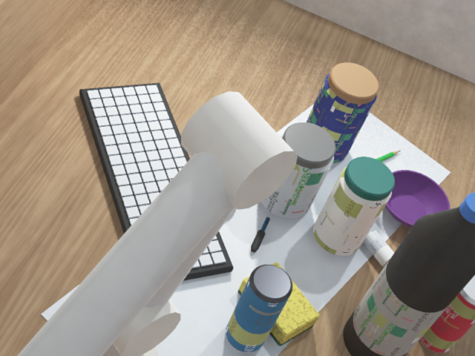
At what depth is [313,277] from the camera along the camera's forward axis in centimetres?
111.6

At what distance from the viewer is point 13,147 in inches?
44.73

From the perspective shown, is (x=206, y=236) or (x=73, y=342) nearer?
(x=73, y=342)

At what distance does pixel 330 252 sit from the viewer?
114.1cm

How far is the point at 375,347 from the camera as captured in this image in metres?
1.008

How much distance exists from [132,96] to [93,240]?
26.8 cm

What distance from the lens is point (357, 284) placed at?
112.7 centimetres

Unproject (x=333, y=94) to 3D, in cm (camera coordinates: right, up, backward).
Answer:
(14.2, 12.3, -116.4)

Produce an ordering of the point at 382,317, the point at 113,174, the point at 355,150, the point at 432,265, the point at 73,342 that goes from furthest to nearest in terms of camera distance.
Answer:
the point at 355,150 → the point at 113,174 → the point at 382,317 → the point at 432,265 → the point at 73,342

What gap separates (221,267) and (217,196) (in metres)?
0.384

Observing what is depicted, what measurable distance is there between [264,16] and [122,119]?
40.8cm

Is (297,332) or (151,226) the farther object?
(297,332)

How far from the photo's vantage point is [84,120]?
1201 mm

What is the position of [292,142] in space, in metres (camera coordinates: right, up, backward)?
(0.076, 0.048, -1.086)

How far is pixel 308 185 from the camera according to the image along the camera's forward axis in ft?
3.632

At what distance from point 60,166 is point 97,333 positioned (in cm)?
49.8

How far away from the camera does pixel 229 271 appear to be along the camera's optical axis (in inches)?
42.61
